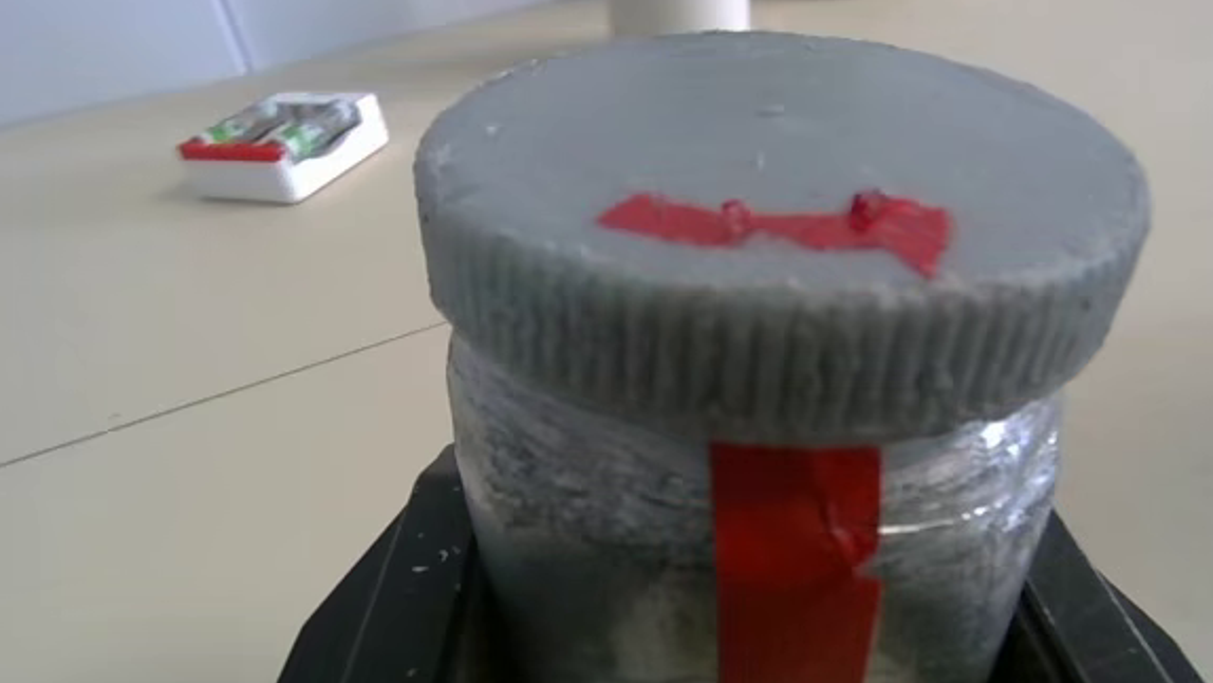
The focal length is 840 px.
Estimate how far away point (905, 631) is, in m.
0.06
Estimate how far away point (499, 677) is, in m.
0.07
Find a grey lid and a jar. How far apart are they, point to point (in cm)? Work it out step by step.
Grey lid: pixel (820, 138), depth ≈ 6.1 cm
Jar: pixel (871, 449), depth ≈ 5.2 cm
Offset across the image ≈ 2.2 cm
Depth offset = 6.1 - 5.2 = 0.9 cm
Total distance = √(offset across the image² + depth offset²) = √(2.2² + 0.9²) = 2.4 cm
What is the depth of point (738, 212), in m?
0.05
